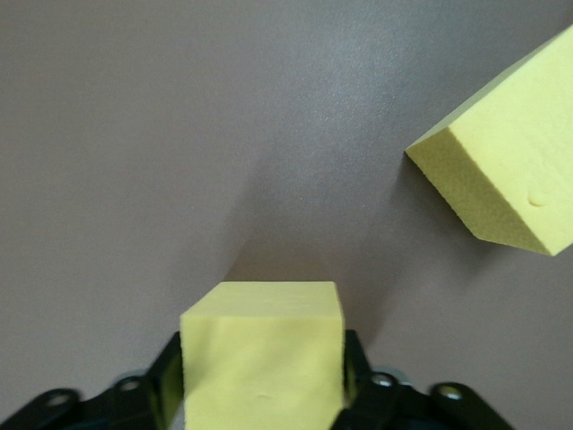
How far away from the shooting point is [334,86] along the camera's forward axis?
18.3 centimetres

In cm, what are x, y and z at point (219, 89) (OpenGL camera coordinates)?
(-3.6, 6.7, -18.8)

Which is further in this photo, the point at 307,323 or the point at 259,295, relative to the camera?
the point at 259,295

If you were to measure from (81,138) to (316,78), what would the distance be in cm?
13.5

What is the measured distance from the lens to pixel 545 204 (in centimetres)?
12.1

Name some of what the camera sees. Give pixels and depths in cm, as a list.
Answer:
- yellow block [264,355]: 13.0 cm

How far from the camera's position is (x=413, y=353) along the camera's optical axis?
0.185 m

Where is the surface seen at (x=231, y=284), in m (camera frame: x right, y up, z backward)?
(-0.029, -0.037, -0.186)

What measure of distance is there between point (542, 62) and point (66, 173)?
22.8 cm

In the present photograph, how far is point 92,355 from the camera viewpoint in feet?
0.656

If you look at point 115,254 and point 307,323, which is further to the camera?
point 115,254

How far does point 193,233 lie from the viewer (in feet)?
0.631

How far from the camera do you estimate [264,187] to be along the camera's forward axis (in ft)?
0.618

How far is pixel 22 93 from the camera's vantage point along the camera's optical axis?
0.649 ft

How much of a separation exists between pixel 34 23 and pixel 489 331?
11.82 inches

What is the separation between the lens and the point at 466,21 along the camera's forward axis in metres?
0.177

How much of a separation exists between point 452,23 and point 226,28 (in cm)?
11.8

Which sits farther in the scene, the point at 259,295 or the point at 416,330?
the point at 416,330
